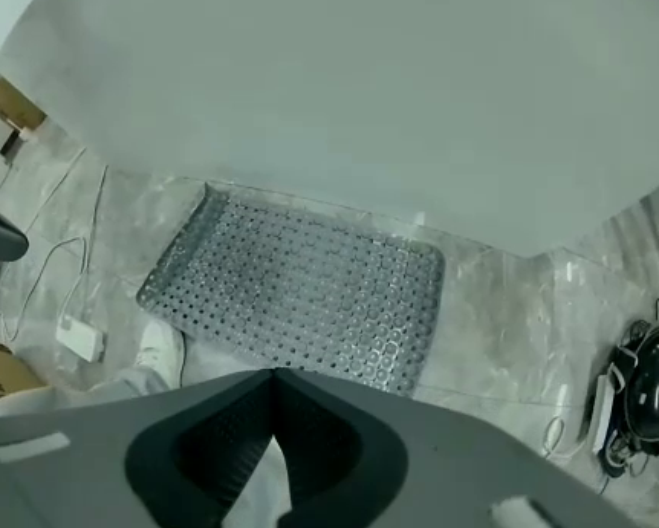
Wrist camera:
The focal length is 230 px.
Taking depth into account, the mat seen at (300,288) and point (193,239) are 11.7 inches apart.
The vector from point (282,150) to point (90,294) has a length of 27.3 inches.
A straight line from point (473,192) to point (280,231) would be 15.4 inches long.
